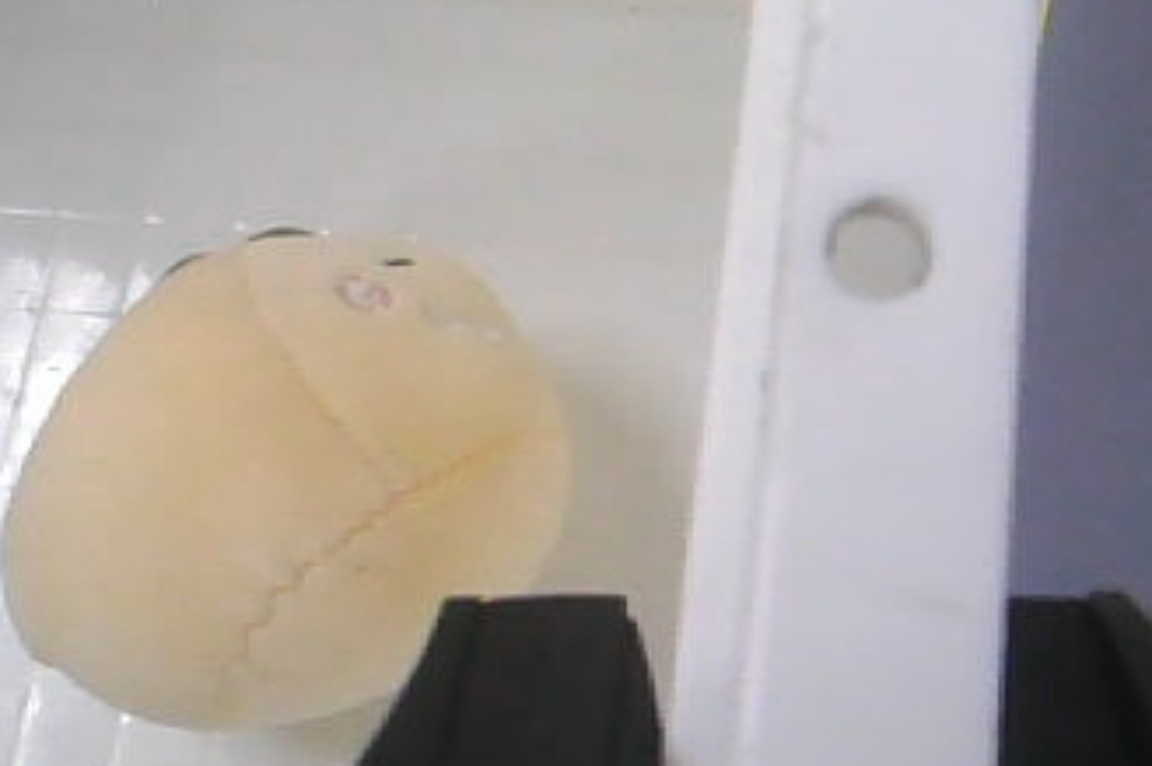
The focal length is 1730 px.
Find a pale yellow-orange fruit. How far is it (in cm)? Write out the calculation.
Position in the image: (309, 445)
Opposite edges: (43, 660), (505, 314)
Apparent size = √((505 - 43)² + (660 - 314)²) = 577 px
Real size ≈ 8.7 cm
Depth = focal length × real size / apparent size = 1730 × 8.7 / 577 = 26.1 cm
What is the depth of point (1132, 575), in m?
1.081
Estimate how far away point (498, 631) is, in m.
0.105
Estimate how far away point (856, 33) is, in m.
0.105
